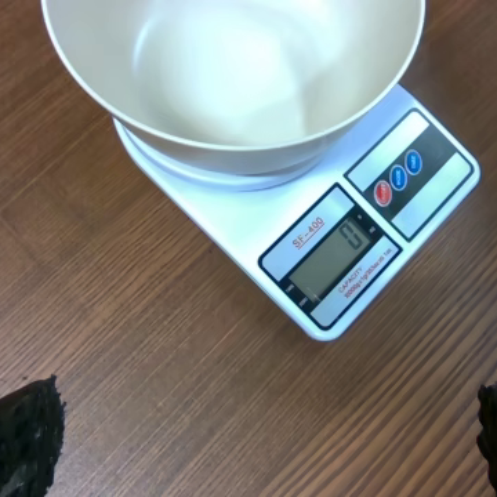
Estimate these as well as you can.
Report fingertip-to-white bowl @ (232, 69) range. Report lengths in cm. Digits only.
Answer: 21.2
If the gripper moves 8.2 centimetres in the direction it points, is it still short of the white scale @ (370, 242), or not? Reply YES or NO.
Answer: YES.
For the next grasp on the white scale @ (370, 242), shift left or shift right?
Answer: right
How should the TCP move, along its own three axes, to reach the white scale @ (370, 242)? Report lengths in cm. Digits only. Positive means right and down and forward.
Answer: (5.2, 3.8, 16.5)
